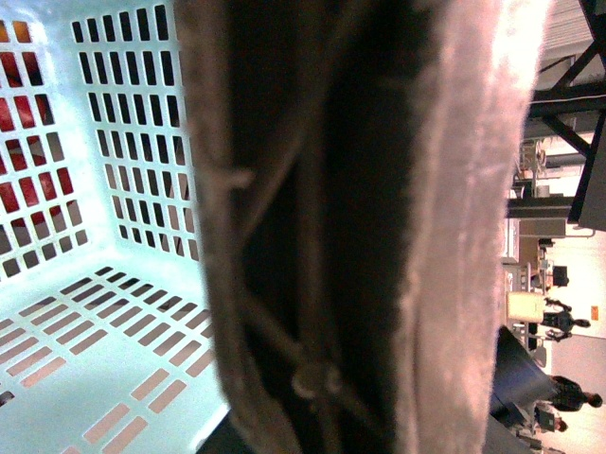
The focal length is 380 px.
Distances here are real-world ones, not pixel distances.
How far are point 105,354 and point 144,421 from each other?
65 mm

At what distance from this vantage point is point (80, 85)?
277 millimetres

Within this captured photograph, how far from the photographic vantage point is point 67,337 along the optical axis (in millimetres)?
256

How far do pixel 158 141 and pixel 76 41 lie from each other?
0.294 feet

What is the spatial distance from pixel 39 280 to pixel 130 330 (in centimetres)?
9.0

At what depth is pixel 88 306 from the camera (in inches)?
11.07

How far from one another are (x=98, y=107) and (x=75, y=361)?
0.18 metres

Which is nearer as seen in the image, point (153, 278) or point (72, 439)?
point (72, 439)

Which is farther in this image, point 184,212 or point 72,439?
point 184,212

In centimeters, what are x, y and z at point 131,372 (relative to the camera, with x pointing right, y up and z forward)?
(-10.6, -8.7, 23.3)

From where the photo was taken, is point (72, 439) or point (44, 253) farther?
point (44, 253)

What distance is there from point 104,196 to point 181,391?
185mm

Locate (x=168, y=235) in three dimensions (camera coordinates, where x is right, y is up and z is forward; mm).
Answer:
(-109, -3, 308)

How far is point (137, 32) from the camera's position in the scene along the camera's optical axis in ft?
0.79

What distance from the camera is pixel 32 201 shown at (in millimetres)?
275

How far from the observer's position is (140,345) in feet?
0.83

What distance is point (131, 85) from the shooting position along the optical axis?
0.26m

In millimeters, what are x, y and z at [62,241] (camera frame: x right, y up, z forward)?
(-191, -8, 299)

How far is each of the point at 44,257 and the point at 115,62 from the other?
0.514ft

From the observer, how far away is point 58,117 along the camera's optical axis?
0.28 metres

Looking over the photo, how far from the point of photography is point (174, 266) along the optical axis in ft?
1.05
